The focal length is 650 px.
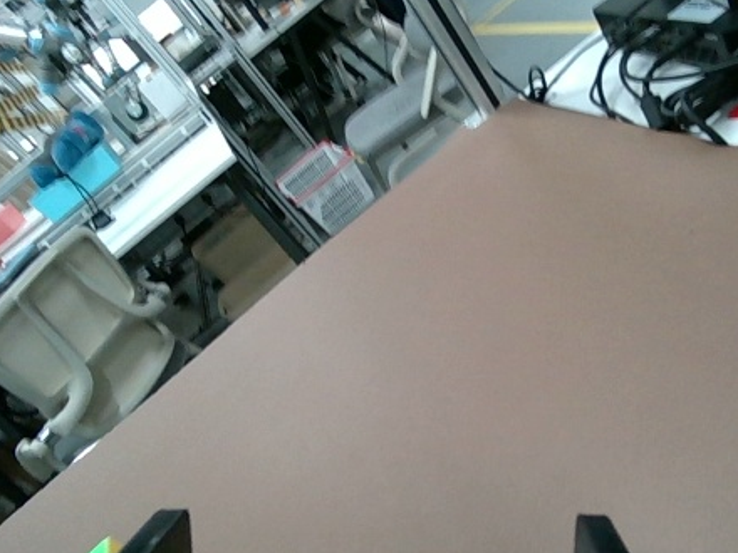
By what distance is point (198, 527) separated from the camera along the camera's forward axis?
606mm

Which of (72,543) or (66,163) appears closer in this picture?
(72,543)

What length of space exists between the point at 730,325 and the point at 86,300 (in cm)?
162.4

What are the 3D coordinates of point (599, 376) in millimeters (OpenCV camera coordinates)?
(160, 69, 436)

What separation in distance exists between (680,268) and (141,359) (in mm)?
1699

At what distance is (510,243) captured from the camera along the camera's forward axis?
0.62 metres

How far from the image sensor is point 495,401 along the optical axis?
0.48 m

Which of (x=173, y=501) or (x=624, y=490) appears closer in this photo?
(x=624, y=490)

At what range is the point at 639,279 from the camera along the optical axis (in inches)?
18.88

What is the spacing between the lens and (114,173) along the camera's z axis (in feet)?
8.09

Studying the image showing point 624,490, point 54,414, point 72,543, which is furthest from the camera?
point 54,414

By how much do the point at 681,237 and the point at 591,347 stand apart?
117 millimetres

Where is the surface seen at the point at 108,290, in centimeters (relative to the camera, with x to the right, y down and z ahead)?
(-67.8, 4.0, 175.8)

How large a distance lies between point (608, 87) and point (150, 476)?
0.68 m

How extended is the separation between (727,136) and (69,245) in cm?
151.8

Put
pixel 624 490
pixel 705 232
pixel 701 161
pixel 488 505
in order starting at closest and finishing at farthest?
pixel 624 490
pixel 488 505
pixel 705 232
pixel 701 161

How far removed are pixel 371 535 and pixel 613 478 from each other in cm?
18.3

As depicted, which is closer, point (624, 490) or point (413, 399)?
point (624, 490)

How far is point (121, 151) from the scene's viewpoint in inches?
102.37

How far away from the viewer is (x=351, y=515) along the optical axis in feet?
1.61

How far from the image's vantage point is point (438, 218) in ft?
2.48

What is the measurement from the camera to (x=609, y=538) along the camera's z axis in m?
0.13

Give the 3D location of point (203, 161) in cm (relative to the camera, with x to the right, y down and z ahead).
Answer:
(-50.3, -35.1, 206.5)
